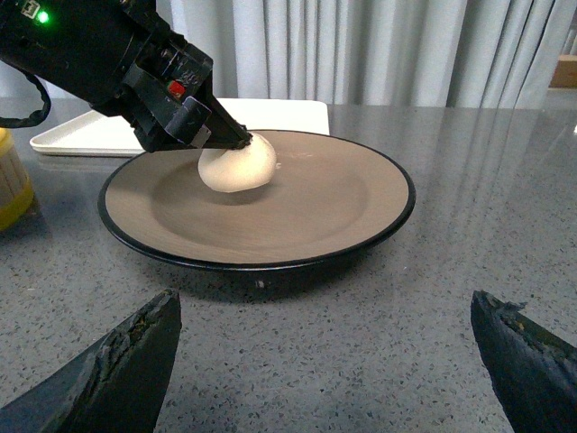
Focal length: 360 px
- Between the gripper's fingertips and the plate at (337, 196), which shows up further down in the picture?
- In the picture, the gripper's fingertips appear further down.
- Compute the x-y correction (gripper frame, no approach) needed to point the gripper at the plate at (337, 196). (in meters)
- It's 0.032 meters right and 0.062 meters down in the gripper's frame.
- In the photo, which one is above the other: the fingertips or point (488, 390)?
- In the photo, the fingertips are above point (488, 390).
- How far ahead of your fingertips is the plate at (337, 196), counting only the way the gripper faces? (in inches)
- Close to 7.6 inches.
